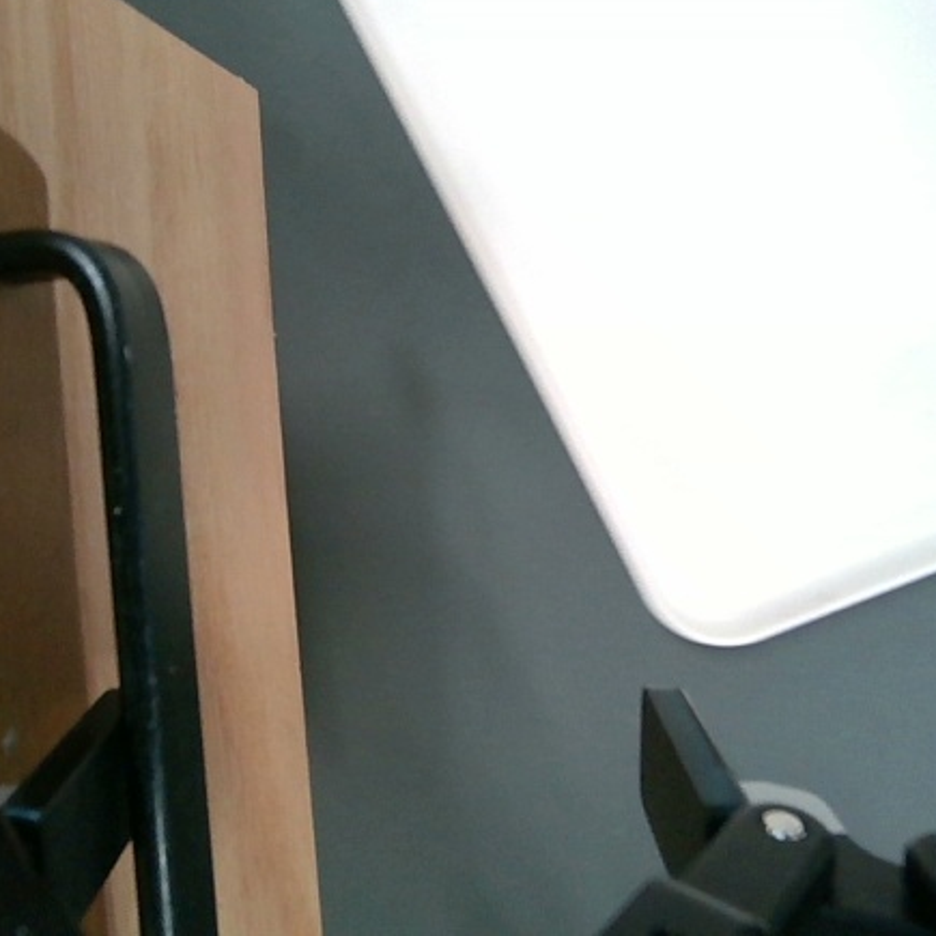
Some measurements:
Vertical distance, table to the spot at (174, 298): 21.1 cm
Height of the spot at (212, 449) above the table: 20.2 cm
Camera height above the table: 38.7 cm
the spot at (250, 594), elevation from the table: 19.6 cm
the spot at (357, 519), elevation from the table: 0.0 cm
